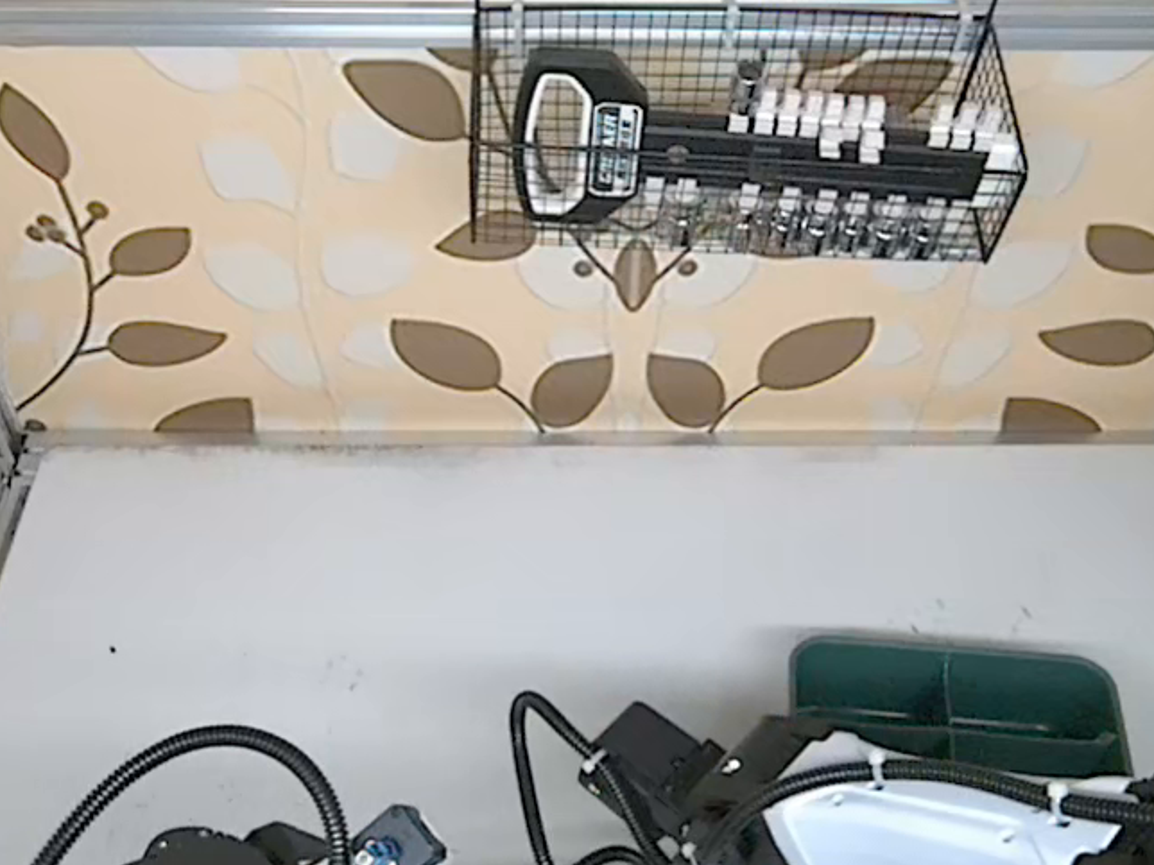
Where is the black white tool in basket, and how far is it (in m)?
(785, 162), 0.840 m
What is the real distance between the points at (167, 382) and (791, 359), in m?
0.57
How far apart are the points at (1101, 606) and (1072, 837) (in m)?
0.63
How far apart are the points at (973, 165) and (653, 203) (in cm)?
20.6
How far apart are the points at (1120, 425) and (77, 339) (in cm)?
97.1
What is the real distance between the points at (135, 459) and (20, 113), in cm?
32.6
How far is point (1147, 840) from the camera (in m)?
0.54
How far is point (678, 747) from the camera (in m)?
0.75
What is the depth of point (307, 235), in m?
1.09
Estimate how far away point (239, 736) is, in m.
0.59
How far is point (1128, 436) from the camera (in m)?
1.25
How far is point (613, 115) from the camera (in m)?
0.83
